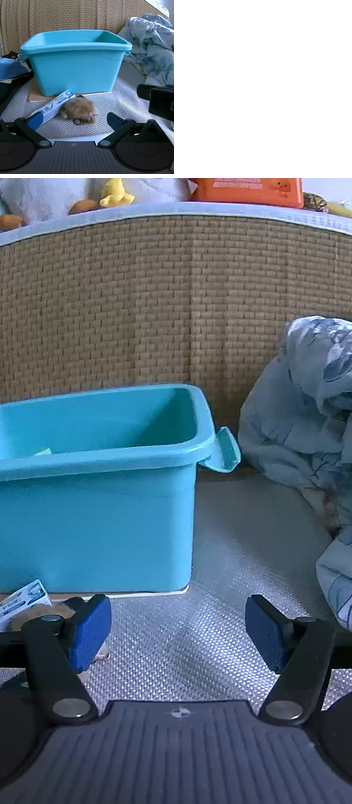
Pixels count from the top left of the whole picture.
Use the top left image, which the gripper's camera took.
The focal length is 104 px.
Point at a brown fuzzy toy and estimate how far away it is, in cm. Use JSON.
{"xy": [79, 110], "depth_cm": 20.9}
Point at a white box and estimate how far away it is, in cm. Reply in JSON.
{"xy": [54, 107], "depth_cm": 22.4}
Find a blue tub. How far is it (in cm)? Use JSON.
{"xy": [76, 67], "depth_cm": 22.8}
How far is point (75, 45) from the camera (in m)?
0.182
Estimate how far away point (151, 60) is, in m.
0.309
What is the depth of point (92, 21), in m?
0.432
